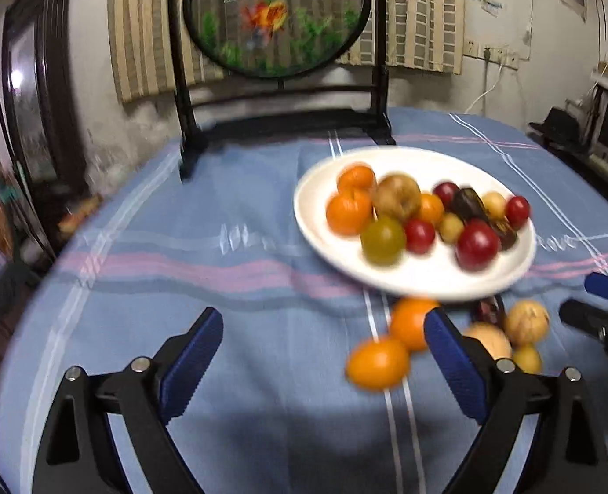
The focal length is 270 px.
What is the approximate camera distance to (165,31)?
70.2cm

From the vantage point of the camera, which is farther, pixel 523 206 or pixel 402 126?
pixel 402 126

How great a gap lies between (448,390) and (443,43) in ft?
3.596

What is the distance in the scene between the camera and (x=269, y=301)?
20.9 centimetres

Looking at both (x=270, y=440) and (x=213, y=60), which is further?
(x=213, y=60)

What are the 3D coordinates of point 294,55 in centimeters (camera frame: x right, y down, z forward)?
(-2.1, -30.5, 35.4)

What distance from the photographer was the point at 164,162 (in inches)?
17.18

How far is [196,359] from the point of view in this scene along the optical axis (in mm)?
86

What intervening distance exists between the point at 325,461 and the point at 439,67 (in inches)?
44.74

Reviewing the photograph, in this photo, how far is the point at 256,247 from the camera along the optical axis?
246 mm

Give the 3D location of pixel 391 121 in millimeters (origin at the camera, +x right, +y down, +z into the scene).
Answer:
(184, -266, 510)

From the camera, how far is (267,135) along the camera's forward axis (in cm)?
43.8

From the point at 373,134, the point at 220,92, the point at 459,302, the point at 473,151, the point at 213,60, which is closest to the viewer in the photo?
the point at 459,302

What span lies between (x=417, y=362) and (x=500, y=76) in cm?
134.2

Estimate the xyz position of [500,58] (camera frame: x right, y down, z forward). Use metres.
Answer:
(0.877, -0.847, 0.747)

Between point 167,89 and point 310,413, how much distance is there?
116.8 centimetres

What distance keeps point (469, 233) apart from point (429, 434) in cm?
15.9

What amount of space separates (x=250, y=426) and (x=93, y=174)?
1276mm

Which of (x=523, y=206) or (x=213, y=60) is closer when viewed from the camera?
(x=523, y=206)

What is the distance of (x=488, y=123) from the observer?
0.498m

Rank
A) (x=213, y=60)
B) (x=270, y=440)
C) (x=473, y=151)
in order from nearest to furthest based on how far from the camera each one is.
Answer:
(x=270, y=440) → (x=213, y=60) → (x=473, y=151)

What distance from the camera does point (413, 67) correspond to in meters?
0.734

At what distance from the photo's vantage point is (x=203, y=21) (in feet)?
0.964
